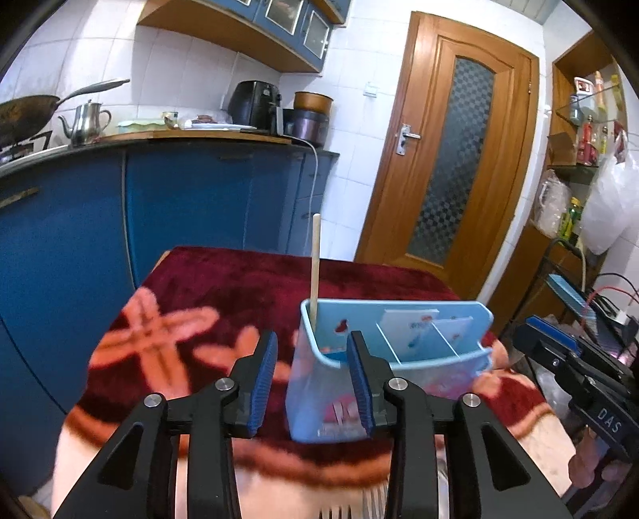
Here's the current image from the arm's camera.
Looking at the point at (x=159, y=236) and the point at (x=492, y=347), the one further back is the point at (x=159, y=236).
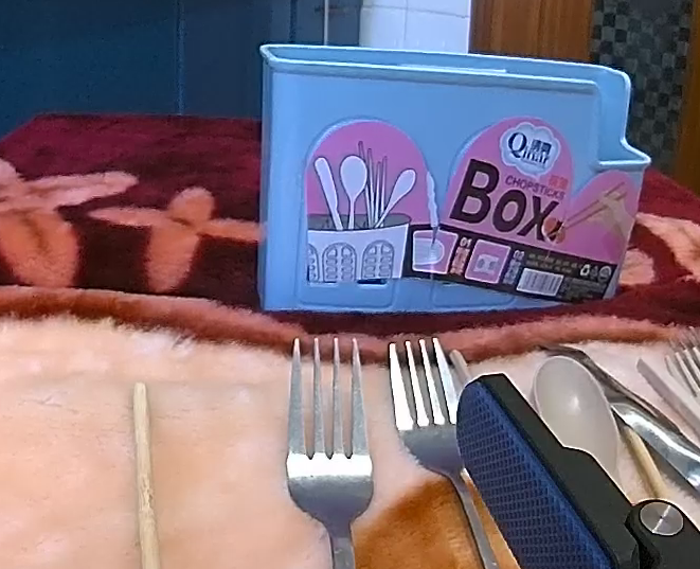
Looking at the point at (x=198, y=187) and the point at (x=291, y=430), the one further back is the point at (x=198, y=187).
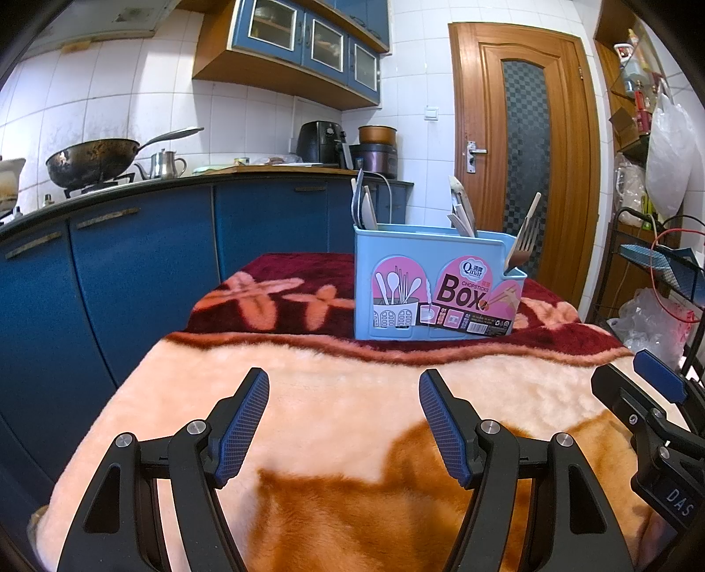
Looking at the point at (x=332, y=404) and the point at (x=393, y=218), the one further back is the point at (x=393, y=218).
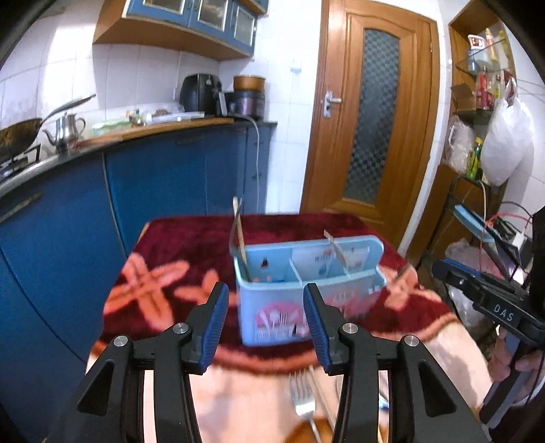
Looking at the point at (x=150, y=308) and the point at (x=280, y=195), the one further back is the point at (x=280, y=195).
